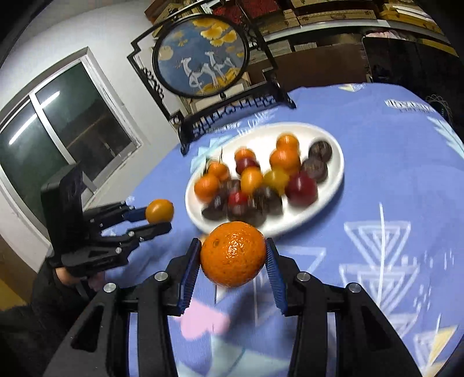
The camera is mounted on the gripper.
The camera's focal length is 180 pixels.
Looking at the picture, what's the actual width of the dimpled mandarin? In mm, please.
approximately 46 mm
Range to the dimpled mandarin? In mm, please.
approximately 103 mm
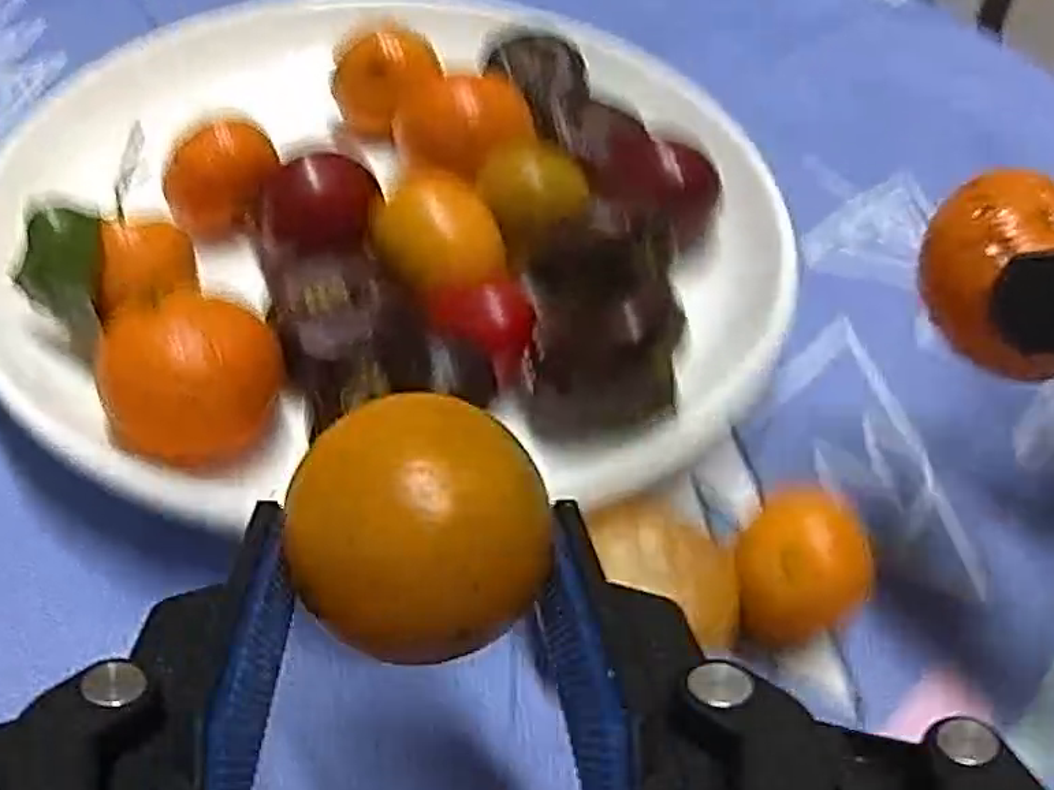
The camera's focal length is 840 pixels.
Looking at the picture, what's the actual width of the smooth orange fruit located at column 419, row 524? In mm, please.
approximately 36 mm
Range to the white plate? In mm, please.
approximately 248 mm
